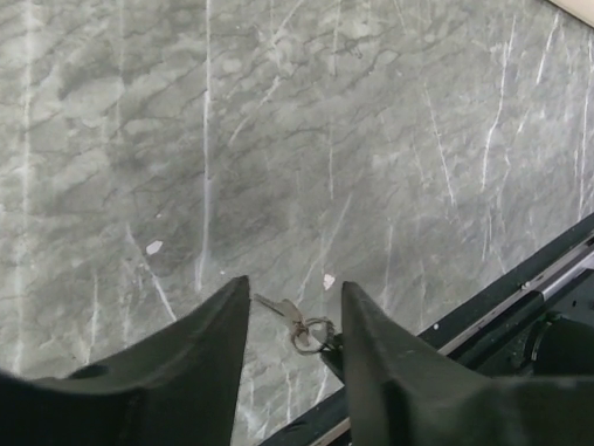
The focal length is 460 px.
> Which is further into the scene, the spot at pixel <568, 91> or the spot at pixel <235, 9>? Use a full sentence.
For the spot at pixel <568, 91> versus the spot at pixel <235, 9>, the deeper object is the spot at pixel <568, 91>.
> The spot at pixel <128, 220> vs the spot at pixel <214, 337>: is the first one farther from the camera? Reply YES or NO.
YES
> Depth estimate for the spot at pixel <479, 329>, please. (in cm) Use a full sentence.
The scene depth at the spot at pixel <479, 329> is 35.9 cm.
